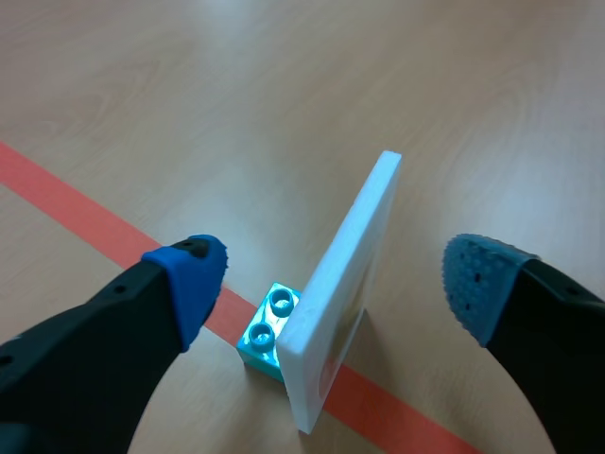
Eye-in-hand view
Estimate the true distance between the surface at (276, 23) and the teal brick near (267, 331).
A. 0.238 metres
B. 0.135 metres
A. 0.238 metres
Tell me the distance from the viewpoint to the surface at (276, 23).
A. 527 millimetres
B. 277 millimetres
B. 277 millimetres
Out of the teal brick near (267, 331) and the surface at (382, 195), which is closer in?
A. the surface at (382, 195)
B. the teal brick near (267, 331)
A. the surface at (382, 195)
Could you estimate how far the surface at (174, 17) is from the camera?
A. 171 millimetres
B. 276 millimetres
B. 276 millimetres
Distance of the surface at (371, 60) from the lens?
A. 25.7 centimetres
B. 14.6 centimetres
A. 25.7 centimetres
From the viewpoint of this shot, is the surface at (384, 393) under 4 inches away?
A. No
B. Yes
A. No
